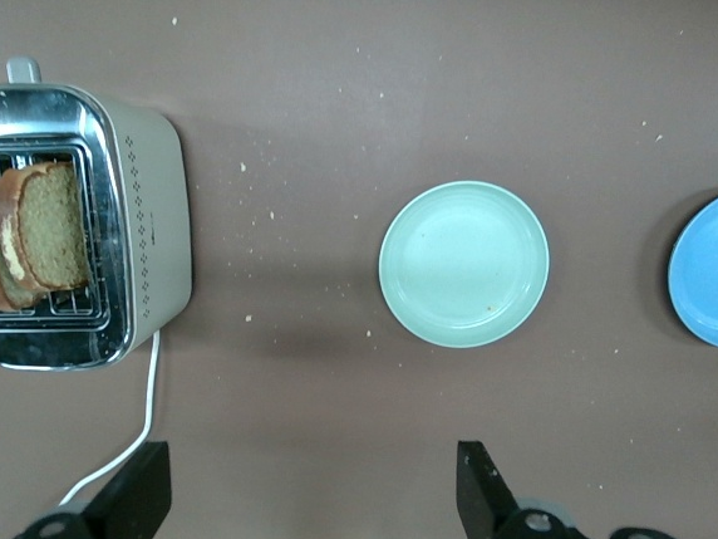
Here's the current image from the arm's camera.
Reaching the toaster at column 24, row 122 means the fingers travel 252 mm left, 159 mm up and 243 mm forward.
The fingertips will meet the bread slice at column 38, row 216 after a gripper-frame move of 234 mm left, 82 mm up and 227 mm forward.
